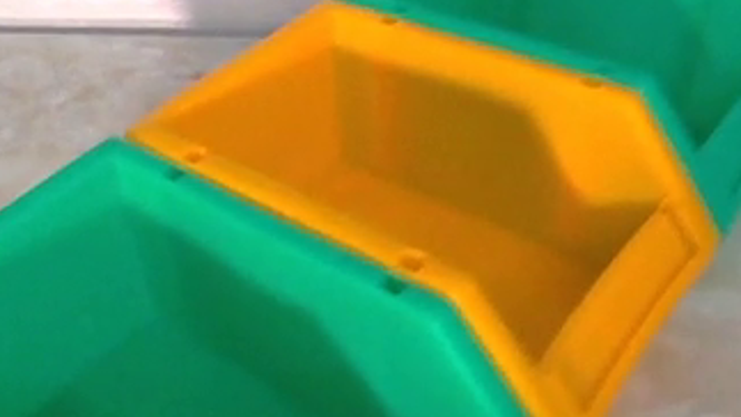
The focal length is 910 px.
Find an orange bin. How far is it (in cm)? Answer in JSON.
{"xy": [517, 186], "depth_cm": 36.6}
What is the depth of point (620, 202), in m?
0.34
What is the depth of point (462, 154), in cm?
37.6
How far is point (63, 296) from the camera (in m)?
0.31
